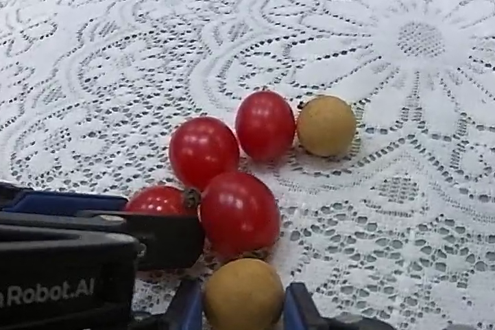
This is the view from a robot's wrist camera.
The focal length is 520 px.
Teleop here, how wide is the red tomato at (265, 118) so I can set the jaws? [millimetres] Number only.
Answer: 26
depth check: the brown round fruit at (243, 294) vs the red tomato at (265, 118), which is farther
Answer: red tomato
